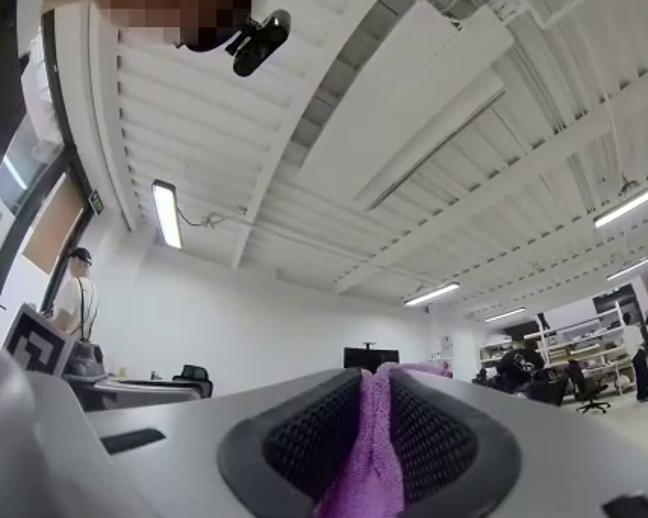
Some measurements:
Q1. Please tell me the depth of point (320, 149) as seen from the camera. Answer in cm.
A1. ~153 cm

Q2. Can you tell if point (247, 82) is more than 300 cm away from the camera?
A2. No

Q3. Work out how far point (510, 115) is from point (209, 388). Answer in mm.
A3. ~4182 mm

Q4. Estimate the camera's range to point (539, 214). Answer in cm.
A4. ~218 cm

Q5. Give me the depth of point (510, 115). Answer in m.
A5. ~1.25 m

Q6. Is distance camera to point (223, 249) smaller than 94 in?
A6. No

